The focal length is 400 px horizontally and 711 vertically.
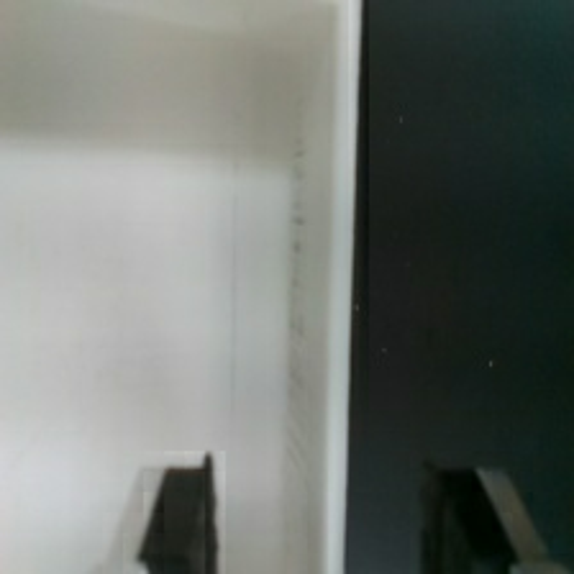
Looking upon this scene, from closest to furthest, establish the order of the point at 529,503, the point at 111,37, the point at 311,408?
the point at 111,37, the point at 311,408, the point at 529,503

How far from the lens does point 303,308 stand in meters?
0.202

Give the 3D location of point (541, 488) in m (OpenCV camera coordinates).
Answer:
(0.164, 0.076, 0.265)

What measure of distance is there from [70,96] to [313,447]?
0.466 ft

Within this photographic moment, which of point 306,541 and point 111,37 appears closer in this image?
point 111,37

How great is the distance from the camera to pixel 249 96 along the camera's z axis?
0.186m

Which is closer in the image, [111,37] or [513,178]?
[111,37]

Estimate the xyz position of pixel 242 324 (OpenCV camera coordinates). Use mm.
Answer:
(-23, 11, 192)

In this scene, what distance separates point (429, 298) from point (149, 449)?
0.153 meters

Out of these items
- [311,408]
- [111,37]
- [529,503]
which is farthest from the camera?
[529,503]

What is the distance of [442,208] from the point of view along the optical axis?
22.7 cm

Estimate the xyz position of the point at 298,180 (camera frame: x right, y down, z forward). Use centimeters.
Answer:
(0.4, -2.8, 19.7)

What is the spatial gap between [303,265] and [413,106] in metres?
0.078

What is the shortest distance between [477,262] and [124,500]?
20.1 cm

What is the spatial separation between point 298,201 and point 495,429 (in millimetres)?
151

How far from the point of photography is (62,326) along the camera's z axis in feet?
0.551

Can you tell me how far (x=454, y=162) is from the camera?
22.8 centimetres

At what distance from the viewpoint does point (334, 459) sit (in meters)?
0.213

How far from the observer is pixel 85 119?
0.166 m

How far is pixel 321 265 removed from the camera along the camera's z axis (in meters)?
0.204

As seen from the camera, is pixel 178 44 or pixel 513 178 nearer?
pixel 178 44

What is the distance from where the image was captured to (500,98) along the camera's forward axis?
236 mm

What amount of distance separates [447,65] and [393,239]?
6.2 centimetres
